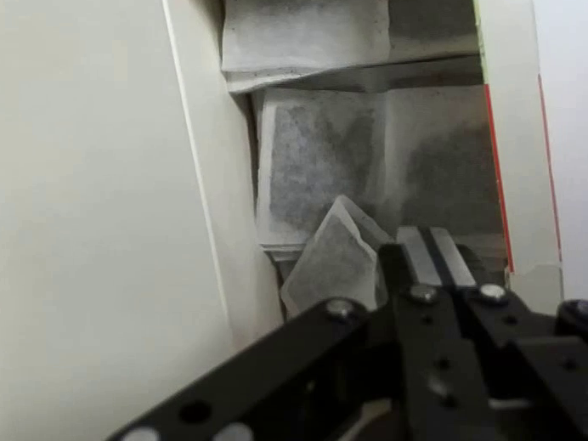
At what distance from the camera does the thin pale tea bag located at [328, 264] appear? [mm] 286 mm.
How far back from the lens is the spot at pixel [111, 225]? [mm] 261 mm.
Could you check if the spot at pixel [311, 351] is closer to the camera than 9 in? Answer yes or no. Yes.
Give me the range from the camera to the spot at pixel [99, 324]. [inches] 10.7 in.
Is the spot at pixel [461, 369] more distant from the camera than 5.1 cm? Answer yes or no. Yes.
